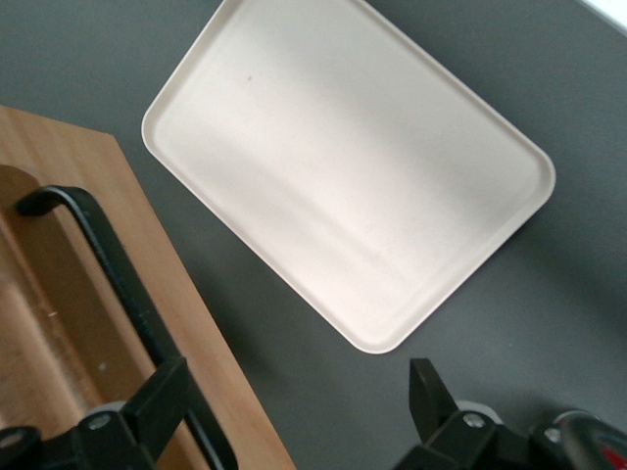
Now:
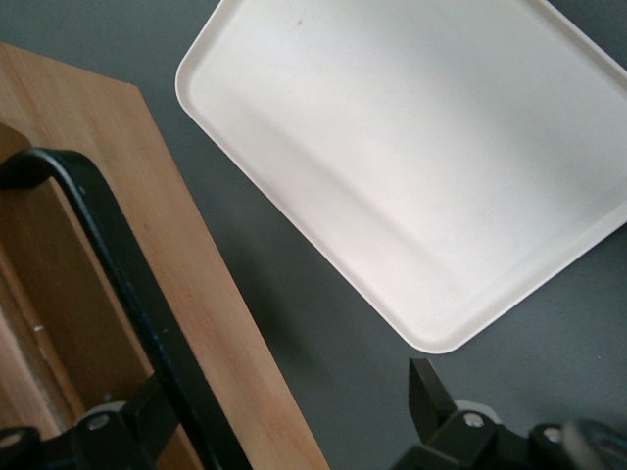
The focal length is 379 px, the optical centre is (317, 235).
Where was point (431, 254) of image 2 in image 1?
[369, 267]
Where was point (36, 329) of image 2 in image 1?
[50, 315]
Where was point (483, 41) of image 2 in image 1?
[396, 93]
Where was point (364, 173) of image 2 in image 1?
[309, 201]
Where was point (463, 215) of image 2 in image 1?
[392, 233]
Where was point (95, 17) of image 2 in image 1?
[67, 73]
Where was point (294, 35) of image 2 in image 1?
[245, 89]
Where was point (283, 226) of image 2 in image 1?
[242, 250]
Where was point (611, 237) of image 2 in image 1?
[507, 244]
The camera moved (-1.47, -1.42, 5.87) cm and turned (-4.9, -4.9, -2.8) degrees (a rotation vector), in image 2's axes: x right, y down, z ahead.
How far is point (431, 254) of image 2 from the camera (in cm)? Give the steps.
Match in image 1: (369, 267)
Lens distortion: small
Corrected for the turn = (369, 267) rotated by (4.9, 4.9, 2.8) degrees = (401, 238)
Parallax in x = 401 - 431 = -30 px
Pixels from centre = 401 - 317 = 84 px
Depth = (focal length * move right - pixels from centre * move ahead) / parallax = (379 * (-1.47) - 84 * 5.87) / (-30) = (-557.13 - 493.08) / (-30) = -1050.21 / (-30) = 35.0 cm
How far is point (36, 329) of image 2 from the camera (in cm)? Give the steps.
Match in image 1: (50, 315)
Lens distortion: small
Corrected for the turn = (50, 315) rotated by (4.9, 4.9, 2.8) degrees = (96, 267)
Parallax in y = 267 - 329 = -62 px
Pixels from centre = 267 - 235 = 32 px
Depth = (focal length * move down - pixels from centre * move ahead) / parallax = (379 * (-1.42) - 32 * 5.87) / (-62) = (-538.18 - 187.84) / (-62) = -726.02 / (-62) = 11.7 cm
